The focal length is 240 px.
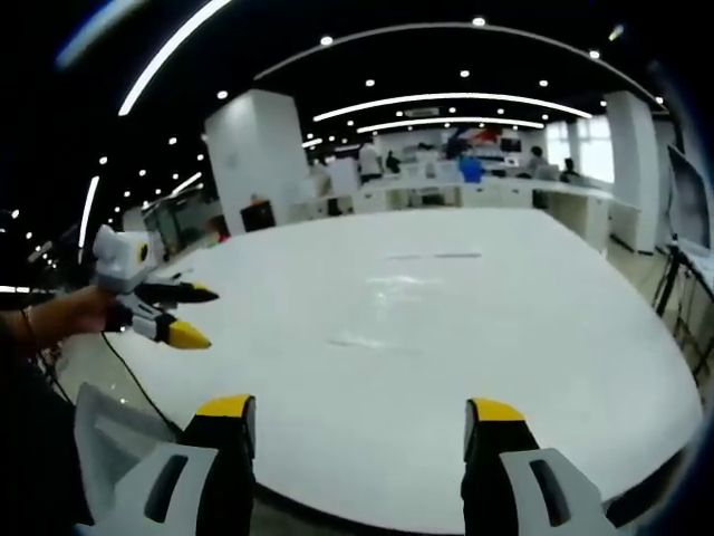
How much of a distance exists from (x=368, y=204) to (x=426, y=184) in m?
0.625

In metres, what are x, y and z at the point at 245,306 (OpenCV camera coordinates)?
(-0.275, 0.053, 0.534)

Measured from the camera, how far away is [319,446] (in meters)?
0.213

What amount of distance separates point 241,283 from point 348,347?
48.6cm

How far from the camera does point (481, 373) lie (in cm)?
25.7

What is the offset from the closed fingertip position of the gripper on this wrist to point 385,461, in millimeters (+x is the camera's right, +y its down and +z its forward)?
(16, 121, 59)

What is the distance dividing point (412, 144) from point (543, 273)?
16.414 ft

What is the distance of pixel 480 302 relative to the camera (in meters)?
0.389

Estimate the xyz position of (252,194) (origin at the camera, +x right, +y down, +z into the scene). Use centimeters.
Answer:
(-114.3, -97.6, 225.3)

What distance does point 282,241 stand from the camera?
1028 millimetres

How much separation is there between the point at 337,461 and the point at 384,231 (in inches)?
30.79

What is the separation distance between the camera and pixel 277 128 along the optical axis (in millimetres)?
2146

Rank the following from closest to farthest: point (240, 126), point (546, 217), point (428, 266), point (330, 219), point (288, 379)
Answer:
point (288, 379), point (428, 266), point (546, 217), point (330, 219), point (240, 126)

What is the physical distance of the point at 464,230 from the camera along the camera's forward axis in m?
0.749

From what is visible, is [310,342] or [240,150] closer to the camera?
[310,342]

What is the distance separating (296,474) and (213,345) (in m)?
0.331

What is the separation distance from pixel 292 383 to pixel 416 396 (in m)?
0.169

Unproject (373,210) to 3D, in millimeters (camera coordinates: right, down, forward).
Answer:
(153, -752, 2310)

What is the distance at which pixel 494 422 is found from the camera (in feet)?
0.232

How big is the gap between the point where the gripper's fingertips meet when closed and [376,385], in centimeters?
16.9

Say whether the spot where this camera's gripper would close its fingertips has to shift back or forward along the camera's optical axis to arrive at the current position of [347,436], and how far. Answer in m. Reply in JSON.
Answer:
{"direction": "forward", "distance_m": 0.094}

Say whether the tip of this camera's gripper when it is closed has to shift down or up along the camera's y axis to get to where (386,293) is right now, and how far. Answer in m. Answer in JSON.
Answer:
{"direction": "up", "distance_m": 0.038}

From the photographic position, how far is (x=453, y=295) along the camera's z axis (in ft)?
1.388

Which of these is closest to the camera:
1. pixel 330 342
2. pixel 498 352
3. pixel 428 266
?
pixel 498 352

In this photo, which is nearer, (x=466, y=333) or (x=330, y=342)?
(x=466, y=333)

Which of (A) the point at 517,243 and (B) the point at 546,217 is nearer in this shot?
(A) the point at 517,243

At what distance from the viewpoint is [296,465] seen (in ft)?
0.630
